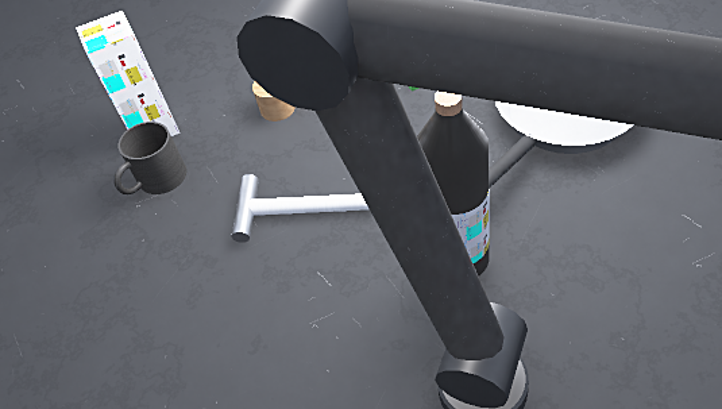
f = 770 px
Operator: I want to know how far the bottle located at (460, 172) is from the camera. In centimetres, please. Number only.
Robot: 88
Operator: Tell me how far into the scene the spot at (201, 84) sits, measured from the camera. In centimetres, please. Number only.
Robot: 139
Operator: From where this photo was taken, how far away is the spot at (147, 142)? In centimetres, please. Number only.
Robot: 125
Operator: Can you tell how far the mug located at (154, 168) is from the camera? In centimetres, please. Number only.
Robot: 119
Operator: The box located at (124, 72) vs the spot at (460, 269): is the first one farther from the camera?
Robot: Yes.
